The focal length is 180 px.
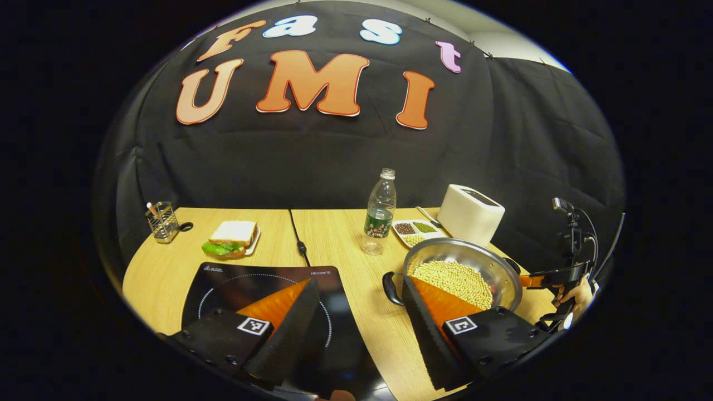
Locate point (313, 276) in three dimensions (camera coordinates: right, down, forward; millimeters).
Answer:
(-71, 141, 274)

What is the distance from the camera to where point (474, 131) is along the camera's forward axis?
0.719 metres

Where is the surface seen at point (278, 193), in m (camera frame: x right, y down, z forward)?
(-0.284, -0.041, 0.613)

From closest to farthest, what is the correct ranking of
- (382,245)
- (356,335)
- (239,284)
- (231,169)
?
(356,335) < (239,284) < (382,245) < (231,169)

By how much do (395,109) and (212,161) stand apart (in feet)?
2.339

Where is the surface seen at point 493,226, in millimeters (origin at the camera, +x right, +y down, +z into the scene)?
(418, 80, 418)

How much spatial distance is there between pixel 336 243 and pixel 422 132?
60.3 centimetres

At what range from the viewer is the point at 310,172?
61.6 centimetres

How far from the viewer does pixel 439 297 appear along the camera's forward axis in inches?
3.94

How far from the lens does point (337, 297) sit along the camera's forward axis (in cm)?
23.9

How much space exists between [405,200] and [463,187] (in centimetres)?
28.3

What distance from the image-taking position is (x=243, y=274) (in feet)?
0.798

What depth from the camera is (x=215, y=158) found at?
18.04 inches

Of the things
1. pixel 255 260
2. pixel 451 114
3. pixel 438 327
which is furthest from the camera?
pixel 451 114

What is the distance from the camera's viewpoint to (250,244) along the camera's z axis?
0.360 m

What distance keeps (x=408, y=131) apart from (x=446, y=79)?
41.4 centimetres

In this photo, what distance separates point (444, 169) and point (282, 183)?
2.361ft

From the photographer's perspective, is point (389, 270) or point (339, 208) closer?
point (389, 270)

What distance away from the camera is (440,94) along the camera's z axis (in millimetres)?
596

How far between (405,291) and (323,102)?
0.626m

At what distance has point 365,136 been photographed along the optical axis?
2.006 ft

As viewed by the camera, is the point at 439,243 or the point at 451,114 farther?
the point at 451,114
